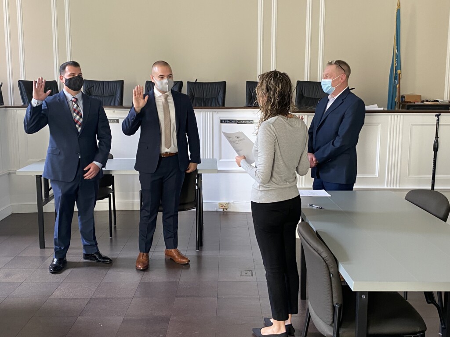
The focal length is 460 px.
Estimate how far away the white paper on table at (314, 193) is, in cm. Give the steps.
Edges: (299, 193), (329, 193)
Real span ≈ 22.2 cm
Span in pixels = 329 − 299 = 30 px
Depth = focal length × real span / span in pixels = 460 × 22.2 / 30 = 340.4 cm
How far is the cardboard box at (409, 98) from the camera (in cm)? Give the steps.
Edges: (400, 98), (421, 98)
Real span ≈ 34.4 cm
Span in pixels = 421 − 400 = 21 px
Depth = focal length × real span / span in pixels = 460 × 34.4 / 21 = 753.5 cm
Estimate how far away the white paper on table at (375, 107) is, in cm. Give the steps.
Edges: (365, 108), (383, 107)
Real span ≈ 22.1 cm
Span in pixels = √((383 − 365)² + (108 − 107)²) = 18 px
Depth = focal length × real span / span in pixels = 460 × 22.1 / 18 = 564.8 cm
